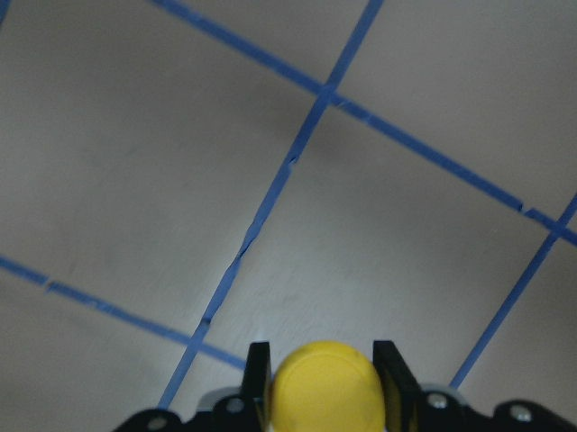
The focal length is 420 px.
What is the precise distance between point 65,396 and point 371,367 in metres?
0.346

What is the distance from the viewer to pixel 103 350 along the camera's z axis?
1.207ft

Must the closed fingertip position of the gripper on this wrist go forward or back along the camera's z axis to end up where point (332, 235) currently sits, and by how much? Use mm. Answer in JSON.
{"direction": "forward", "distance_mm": 203}

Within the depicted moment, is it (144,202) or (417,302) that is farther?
(417,302)

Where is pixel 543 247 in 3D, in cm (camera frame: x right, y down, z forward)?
(23.4, 2.8, 38.6)

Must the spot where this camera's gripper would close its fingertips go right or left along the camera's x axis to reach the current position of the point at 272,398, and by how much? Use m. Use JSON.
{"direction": "left", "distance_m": 0.018}

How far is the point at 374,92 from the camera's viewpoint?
0.338 meters

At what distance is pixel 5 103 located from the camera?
0.311 m

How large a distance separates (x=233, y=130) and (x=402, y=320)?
0.230m

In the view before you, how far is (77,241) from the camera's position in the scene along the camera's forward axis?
1.123 feet

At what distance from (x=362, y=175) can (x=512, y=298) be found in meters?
0.191

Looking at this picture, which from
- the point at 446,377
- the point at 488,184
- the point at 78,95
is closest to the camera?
the point at 78,95

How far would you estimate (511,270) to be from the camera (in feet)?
1.274

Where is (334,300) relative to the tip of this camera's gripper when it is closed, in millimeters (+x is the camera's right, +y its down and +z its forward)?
(29, 17, 218)

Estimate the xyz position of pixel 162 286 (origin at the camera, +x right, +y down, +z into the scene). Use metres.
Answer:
(-0.109, 0.059, 0.359)

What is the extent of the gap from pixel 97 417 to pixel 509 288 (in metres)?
0.400

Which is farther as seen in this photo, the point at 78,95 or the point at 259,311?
the point at 259,311

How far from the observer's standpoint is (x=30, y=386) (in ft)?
1.211

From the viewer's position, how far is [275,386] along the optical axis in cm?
13.6

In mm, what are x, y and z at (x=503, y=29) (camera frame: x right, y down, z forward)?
(171, -151, 334)

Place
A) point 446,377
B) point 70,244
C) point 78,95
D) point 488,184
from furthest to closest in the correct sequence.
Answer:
point 446,377, point 488,184, point 70,244, point 78,95

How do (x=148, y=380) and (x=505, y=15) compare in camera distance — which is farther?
(x=148, y=380)

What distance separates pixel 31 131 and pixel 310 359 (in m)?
0.294

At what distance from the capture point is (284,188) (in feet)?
1.146

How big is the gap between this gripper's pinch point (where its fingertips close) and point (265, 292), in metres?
0.212

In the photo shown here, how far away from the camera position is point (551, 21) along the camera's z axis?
337 mm

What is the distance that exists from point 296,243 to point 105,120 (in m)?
0.181
